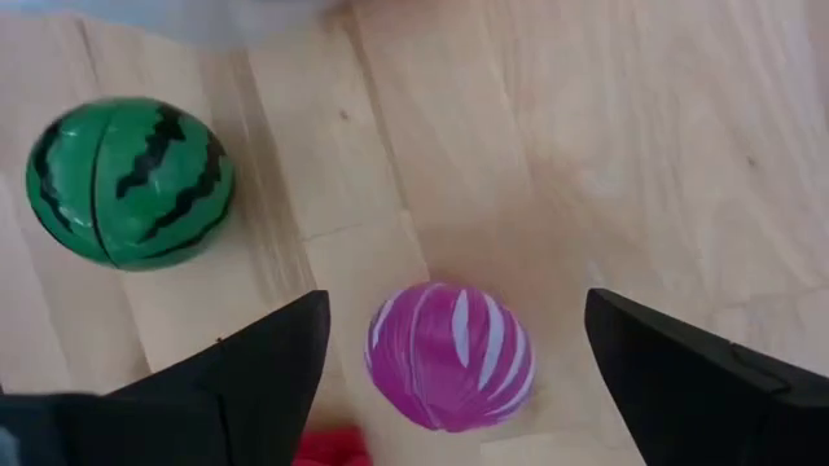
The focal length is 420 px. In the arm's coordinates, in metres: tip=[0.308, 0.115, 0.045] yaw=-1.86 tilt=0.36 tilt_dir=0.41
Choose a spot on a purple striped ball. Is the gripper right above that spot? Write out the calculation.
Purple striped ball: pixel (448, 359)
Going straight down, the gripper lands at: (464, 293)
Gap right in the image ≈ -0.003 m
Gap up in the image ≈ -0.017 m
Image right, in the arm's axes = (cos(yaw), sin(yaw)) = (cos(-1.86), sin(-1.86)) = (-0.285, -0.958)
Image up, in the arm's axes = (-sin(yaw), cos(yaw)) = (0.958, -0.285)
Move = gap right × image right + gap up × image up = -0.003 × (-0.285, -0.958) + (-0.017) × (0.958, -0.285) = (-0.015, 0.008) m
Goal = tip + move = (0.308, 0.115) + (-0.015, 0.008) = (0.293, 0.123) m
Distance to move = √((-0.015)² + 0.008²) = 0.017 m
Lined up (within 0.02 m)? 0.017 < 0.02, so yes
